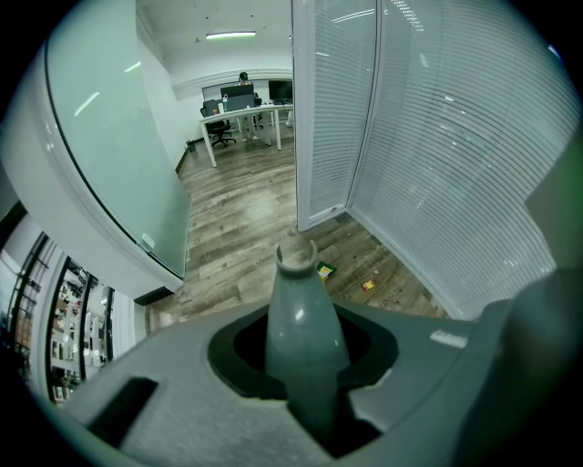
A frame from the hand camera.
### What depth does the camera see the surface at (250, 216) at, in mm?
approximately 1181 mm

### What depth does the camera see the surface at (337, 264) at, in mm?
approximately 859 mm

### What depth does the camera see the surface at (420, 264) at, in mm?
approximately 740 mm

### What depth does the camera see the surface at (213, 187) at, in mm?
approximately 1575 mm

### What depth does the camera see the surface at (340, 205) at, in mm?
approximately 1144 mm

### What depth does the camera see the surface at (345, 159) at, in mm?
approximately 815 mm

